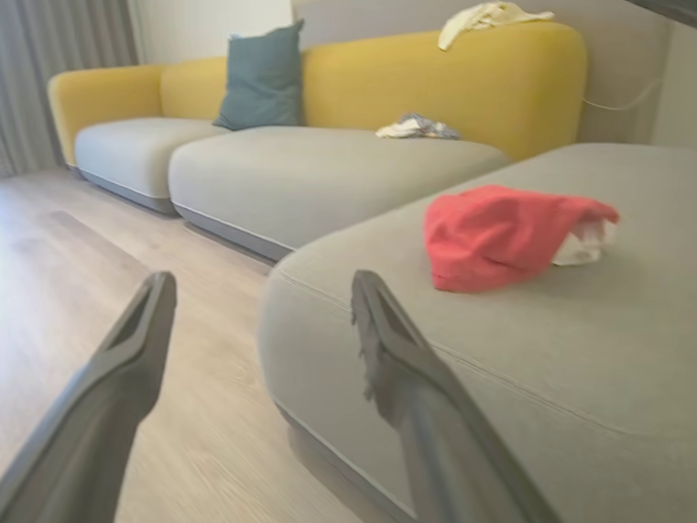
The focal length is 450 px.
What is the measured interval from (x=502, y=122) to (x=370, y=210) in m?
0.60

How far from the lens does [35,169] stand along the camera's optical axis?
3088mm

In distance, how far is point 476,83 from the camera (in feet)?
4.65

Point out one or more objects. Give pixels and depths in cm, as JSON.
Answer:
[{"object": "yellow sofa", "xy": [444, 80], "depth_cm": 147.8}]

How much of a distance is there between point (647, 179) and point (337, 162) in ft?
2.12

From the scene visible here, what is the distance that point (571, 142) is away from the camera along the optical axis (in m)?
1.50

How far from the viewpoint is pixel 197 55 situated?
2966mm

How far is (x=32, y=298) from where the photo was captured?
50.01 inches

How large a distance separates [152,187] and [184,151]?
31.3 cm

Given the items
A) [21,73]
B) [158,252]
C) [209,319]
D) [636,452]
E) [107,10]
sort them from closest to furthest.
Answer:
[636,452]
[209,319]
[158,252]
[21,73]
[107,10]

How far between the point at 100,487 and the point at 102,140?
8.241ft

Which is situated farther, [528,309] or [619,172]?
[619,172]

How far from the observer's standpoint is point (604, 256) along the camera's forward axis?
57.8 centimetres

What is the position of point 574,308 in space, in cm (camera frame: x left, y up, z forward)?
(-22.1, -4.5, 48.7)

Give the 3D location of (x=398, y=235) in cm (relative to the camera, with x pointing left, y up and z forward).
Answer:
(-7.0, 3.8, 66.8)

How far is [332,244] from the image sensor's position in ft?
2.22

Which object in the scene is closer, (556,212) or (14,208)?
(556,212)

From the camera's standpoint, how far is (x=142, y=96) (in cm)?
268.5
